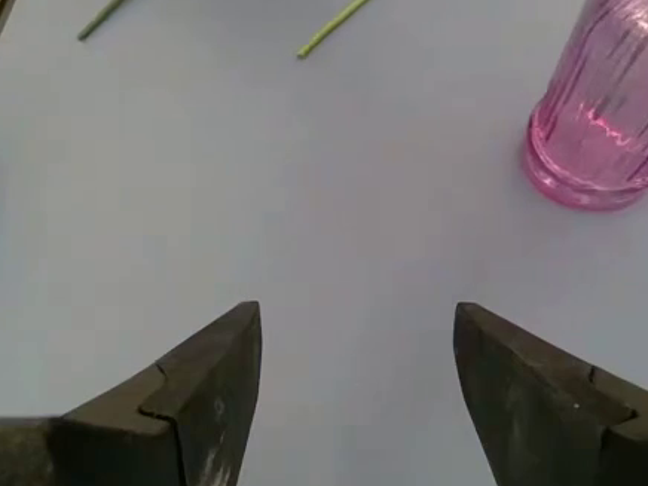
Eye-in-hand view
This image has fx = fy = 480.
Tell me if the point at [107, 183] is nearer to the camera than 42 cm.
Yes.

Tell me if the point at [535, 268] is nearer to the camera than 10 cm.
No.

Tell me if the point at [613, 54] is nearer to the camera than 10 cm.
No.

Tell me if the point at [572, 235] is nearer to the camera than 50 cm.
Yes.

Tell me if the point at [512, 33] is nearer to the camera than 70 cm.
Yes.

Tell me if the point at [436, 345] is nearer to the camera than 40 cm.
Yes.

